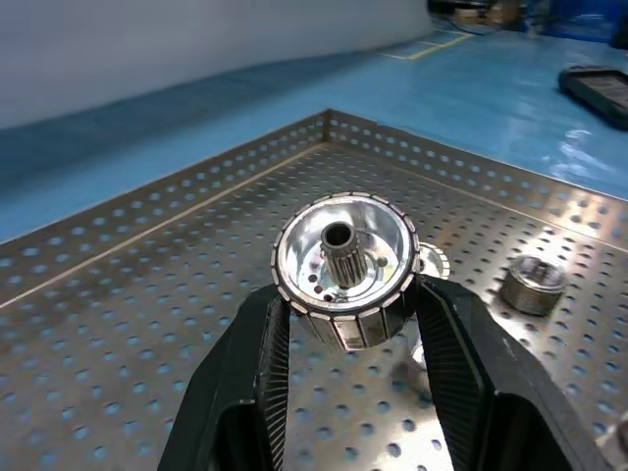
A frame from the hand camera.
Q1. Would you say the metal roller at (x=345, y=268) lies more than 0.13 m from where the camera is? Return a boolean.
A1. False

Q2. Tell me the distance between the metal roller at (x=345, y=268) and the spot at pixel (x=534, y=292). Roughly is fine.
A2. Approx. 0.20 m.

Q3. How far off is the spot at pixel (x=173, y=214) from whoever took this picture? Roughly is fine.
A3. Approx. 0.31 m.

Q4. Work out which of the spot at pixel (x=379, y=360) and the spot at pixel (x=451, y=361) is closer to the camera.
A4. The spot at pixel (x=451, y=361).

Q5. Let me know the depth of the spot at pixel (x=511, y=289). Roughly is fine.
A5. Approx. 0.25 m.

